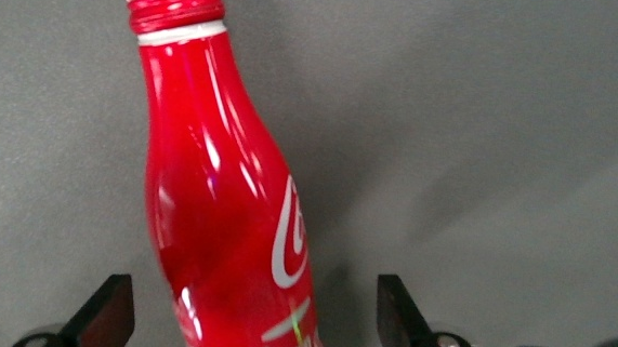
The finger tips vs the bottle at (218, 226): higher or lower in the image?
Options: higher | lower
lower
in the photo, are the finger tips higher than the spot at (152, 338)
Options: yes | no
yes
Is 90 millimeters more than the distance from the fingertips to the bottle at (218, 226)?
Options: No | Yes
Yes
